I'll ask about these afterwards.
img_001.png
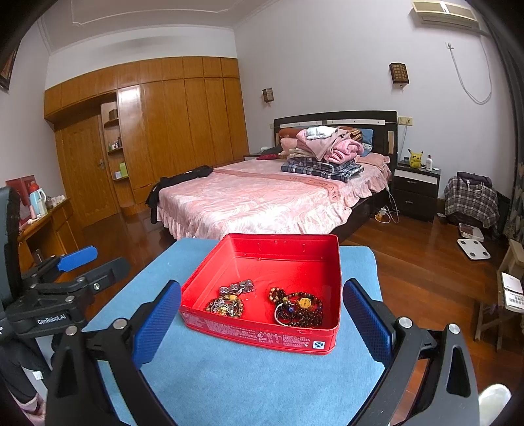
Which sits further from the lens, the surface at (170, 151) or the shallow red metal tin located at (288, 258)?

surface at (170, 151)

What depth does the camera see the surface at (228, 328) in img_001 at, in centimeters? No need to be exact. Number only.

25

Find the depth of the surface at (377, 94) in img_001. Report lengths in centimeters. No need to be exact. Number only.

164

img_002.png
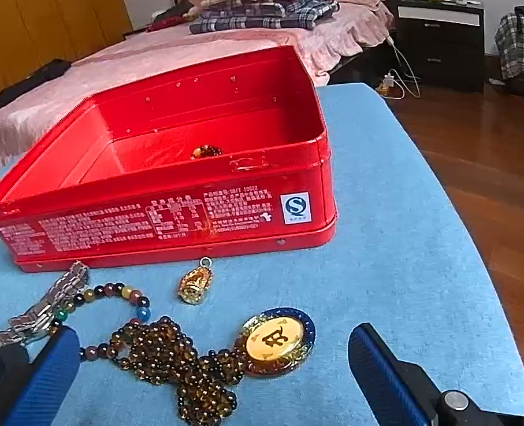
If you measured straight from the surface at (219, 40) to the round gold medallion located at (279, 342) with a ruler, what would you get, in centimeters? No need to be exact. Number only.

121

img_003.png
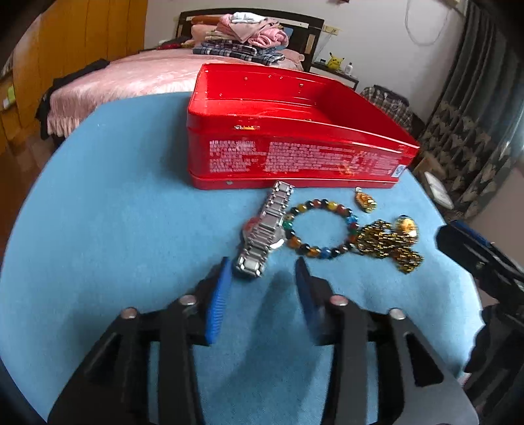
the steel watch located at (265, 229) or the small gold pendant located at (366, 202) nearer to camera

steel watch

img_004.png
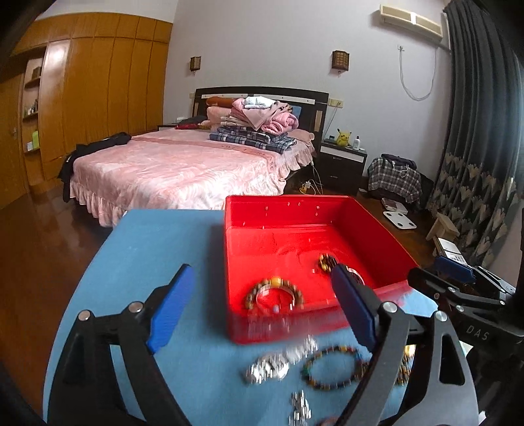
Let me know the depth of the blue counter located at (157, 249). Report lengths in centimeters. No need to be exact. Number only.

30

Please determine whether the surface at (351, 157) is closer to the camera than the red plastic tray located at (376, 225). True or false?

false

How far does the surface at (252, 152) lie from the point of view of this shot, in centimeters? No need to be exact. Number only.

118

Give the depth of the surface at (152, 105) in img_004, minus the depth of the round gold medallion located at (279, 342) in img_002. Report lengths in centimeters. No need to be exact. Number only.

258

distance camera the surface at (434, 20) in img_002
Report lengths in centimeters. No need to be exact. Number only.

148

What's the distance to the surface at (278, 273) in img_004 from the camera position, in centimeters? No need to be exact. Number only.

28

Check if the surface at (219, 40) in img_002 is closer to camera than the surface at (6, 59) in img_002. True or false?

true

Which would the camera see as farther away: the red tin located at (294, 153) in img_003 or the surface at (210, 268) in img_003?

red tin located at (294, 153) in img_003

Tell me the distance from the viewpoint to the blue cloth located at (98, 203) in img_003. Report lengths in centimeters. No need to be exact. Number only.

13

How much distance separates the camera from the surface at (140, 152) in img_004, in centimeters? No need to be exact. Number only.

103

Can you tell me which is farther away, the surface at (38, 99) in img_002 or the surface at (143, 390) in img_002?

surface at (38, 99) in img_002

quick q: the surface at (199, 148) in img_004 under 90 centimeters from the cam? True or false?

false

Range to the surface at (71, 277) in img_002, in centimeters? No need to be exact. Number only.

21

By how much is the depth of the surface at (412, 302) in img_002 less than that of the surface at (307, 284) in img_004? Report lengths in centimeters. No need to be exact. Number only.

10

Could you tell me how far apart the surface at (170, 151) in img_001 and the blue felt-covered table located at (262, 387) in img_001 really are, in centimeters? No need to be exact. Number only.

335

